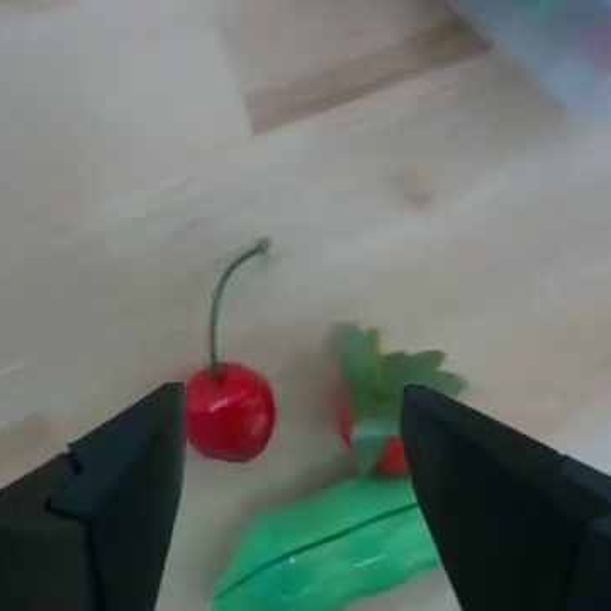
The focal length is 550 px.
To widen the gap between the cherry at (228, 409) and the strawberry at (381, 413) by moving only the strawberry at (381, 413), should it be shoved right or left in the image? Right
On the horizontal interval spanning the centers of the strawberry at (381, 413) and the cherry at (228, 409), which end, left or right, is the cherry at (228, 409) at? Left
